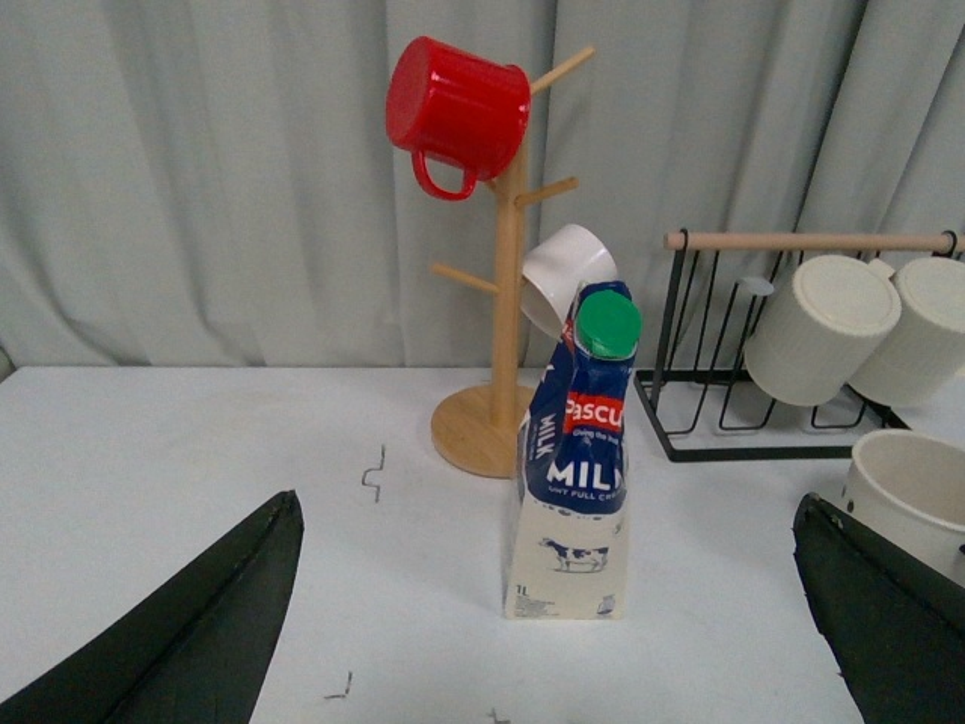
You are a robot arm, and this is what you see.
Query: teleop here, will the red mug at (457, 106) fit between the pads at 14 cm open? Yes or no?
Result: Yes
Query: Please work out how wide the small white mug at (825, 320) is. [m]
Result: 0.076 m
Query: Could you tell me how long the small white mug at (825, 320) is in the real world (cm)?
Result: 12.9 cm
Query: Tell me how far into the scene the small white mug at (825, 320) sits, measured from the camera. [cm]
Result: 41.6 cm
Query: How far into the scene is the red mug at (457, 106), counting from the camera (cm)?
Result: 35.6 cm
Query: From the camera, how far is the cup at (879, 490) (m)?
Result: 0.357 m
